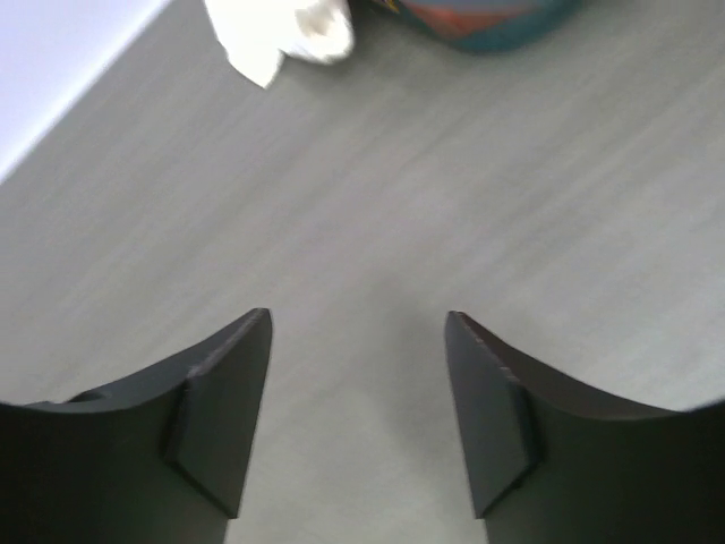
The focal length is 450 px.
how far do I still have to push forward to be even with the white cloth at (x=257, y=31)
24.5 cm.
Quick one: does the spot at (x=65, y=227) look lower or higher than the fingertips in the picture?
Higher.
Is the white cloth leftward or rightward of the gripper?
Left.
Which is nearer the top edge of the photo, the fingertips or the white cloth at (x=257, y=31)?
The white cloth at (x=257, y=31).
